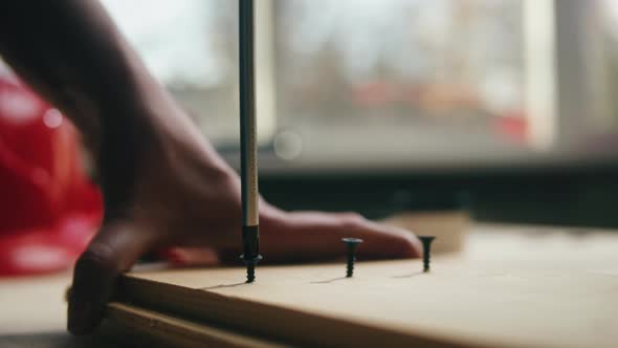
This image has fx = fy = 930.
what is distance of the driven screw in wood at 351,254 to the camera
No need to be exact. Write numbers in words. Thirty-nine centimetres.
